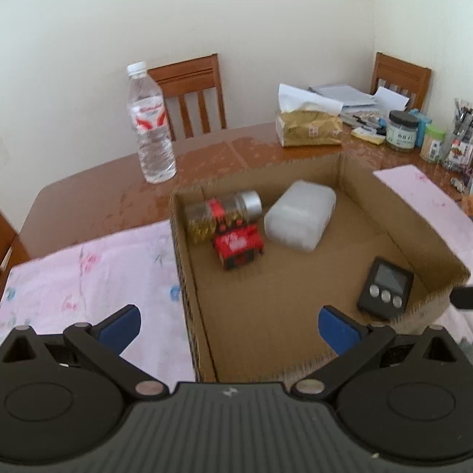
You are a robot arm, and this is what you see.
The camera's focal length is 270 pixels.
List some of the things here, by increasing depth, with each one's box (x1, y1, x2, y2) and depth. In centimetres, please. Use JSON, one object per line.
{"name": "black digital timer", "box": [357, 257, 414, 320], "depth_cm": 24.0}
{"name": "cardboard box", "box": [171, 154, 469, 382], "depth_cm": 25.3}
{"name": "red toy car", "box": [213, 225, 264, 270], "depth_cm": 28.8}
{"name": "white plastic container", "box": [264, 180, 336, 252], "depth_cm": 29.0}
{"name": "glass spice jar", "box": [184, 191, 262, 243], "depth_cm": 31.1}
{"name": "clear plastic water bottle", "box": [127, 62, 176, 184], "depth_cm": 38.8}
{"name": "small jar with green lid", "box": [420, 124, 446, 163], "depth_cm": 44.0}
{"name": "jar with dark lid", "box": [386, 110, 419, 152], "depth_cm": 45.2}
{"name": "tissue pack", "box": [276, 84, 343, 147], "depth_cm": 49.8}
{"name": "wooden chair", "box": [370, 52, 432, 110], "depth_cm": 93.8}
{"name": "wooden chair", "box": [148, 53, 226, 140], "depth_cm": 99.6}

